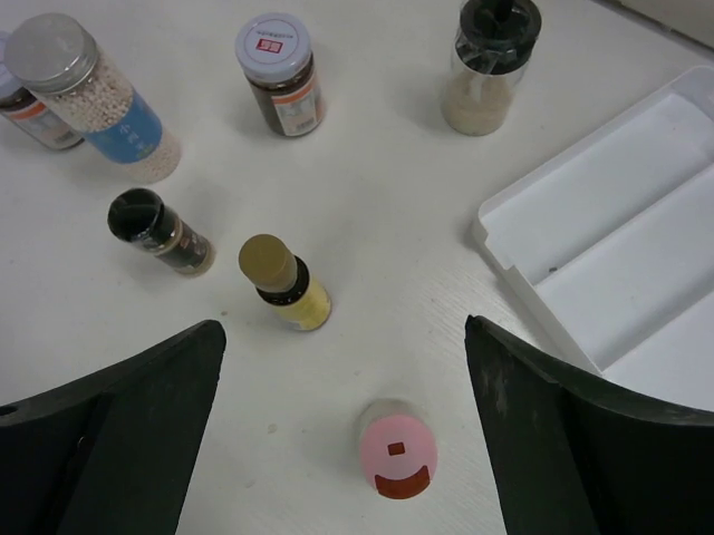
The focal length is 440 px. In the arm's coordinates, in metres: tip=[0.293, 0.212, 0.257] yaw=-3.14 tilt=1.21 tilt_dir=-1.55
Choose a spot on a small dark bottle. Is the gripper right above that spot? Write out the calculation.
Small dark bottle: at (142, 222)
Going straight down, the gripper lands at: (368, 385)
Gap right in the picture ≈ -0.152 m
Gap up in the picture ≈ 0.102 m
Picture right, in the arm's axes = (cos(yaw), sin(yaw)) = (cos(-3.14), sin(-3.14)) = (-1.000, -0.002)
Picture up, in the arm's axes = (-sin(yaw), cos(yaw)) = (0.002, -1.000)
Move = gap right * picture right + gap up * picture up = -0.152 * (-1.000, -0.002) + 0.102 * (0.002, -1.000) = (0.152, -0.102) m
Goal = tip + move = (0.293, 0.212) + (0.152, -0.102) = (0.445, 0.110) m
Length of the move = sqrt(0.152^2 + (-0.102)^2) = 0.183 m
Lined up (within 0.02 m)? 0.183 >= 0.02, so no
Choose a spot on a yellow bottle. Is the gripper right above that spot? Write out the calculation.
Yellow bottle: at (281, 278)
Going straight down, the gripper lands at: (368, 385)
Gap right in the picture ≈ -0.044 m
Gap up in the picture ≈ 0.048 m
Picture right, in the arm's axes = (cos(yaw), sin(yaw)) = (cos(-3.14), sin(-3.14)) = (-1.000, -0.002)
Picture up, in the arm's axes = (-sin(yaw), cos(yaw)) = (0.002, -1.000)
Move = gap right * picture right + gap up * picture up = -0.044 * (-1.000, -0.002) + 0.048 * (0.002, -1.000) = (0.044, -0.048) m
Goal = tip + move = (0.293, 0.212) + (0.044, -0.048) = (0.337, 0.164) m
Length of the move = sqrt(0.044^2 + (-0.048)^2) = 0.065 m
Lined up (within 0.02 m)? 0.065 >= 0.02, so no
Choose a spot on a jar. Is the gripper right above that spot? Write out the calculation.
Jar: at (52, 55)
Going straight down, the gripper lands at: (368, 385)
Gap right in the picture ≈ -0.205 m
Gap up in the picture ≈ 0.205 m
Picture right, in the arm's axes = (cos(yaw), sin(yaw)) = (cos(-3.14), sin(-3.14)) = (-1.000, -0.002)
Picture up, in the arm's axes = (-sin(yaw), cos(yaw)) = (0.002, -1.000)
Move = gap right * picture right + gap up * picture up = -0.205 * (-1.000, -0.002) + 0.205 * (0.002, -1.000) = (0.205, -0.205) m
Goal = tip + move = (0.293, 0.212) + (0.205, -0.205) = (0.498, 0.007) m
Length of the move = sqrt(0.205^2 + (-0.205)^2) = 0.290 m
Lined up (within 0.02 m)? 0.290 >= 0.02, so no
